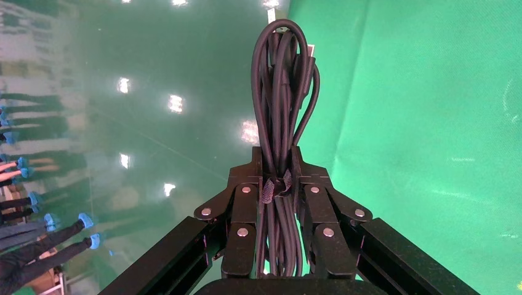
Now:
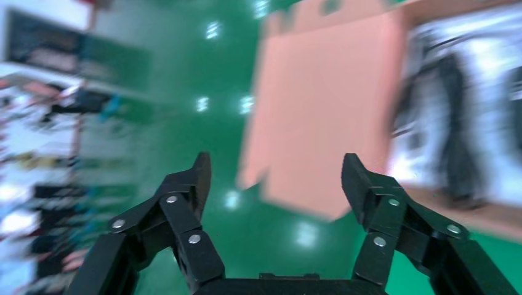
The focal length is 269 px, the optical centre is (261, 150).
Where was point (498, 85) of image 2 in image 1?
out of view
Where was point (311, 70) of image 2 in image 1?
out of view
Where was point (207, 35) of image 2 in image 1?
out of view
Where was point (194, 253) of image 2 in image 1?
on the gripper
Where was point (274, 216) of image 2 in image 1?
[211, 25]
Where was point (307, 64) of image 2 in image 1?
out of view
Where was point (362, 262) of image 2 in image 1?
on the gripper
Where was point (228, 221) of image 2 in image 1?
[162, 47]
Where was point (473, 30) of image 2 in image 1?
out of view
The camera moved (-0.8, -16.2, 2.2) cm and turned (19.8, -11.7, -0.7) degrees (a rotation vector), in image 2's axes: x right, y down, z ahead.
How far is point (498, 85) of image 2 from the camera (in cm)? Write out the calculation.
Same point in image 1: out of view, so can't triangulate
Estimated depth ≈ 24.0 cm
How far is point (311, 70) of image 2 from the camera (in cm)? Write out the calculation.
Same point in image 1: out of view, so can't triangulate
Estimated depth ≈ 37.9 cm
